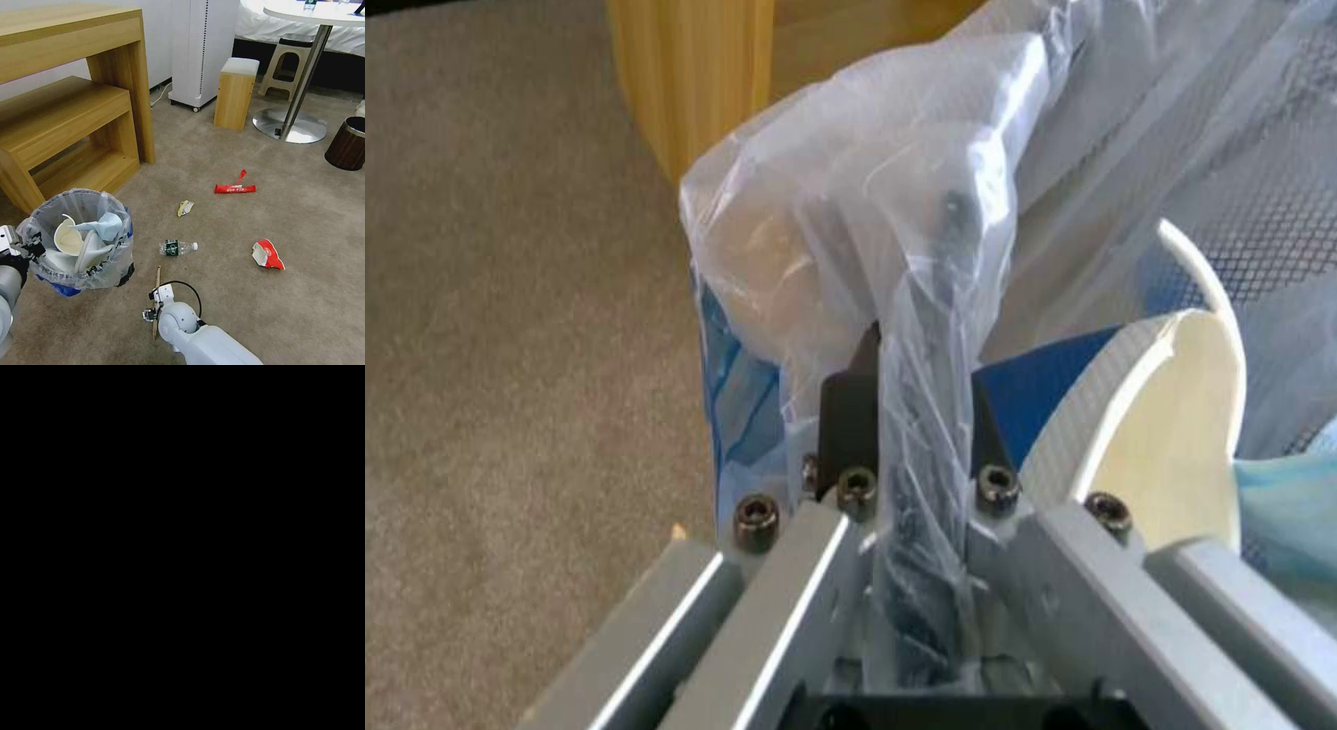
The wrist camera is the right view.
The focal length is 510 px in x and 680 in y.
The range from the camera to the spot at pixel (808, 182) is 14 centimetres.
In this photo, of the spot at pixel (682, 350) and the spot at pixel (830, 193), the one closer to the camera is the spot at pixel (830, 193).
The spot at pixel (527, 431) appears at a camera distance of 51 centimetres.
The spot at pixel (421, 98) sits 68 centimetres from the camera.
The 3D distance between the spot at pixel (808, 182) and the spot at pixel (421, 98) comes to 82 centimetres.
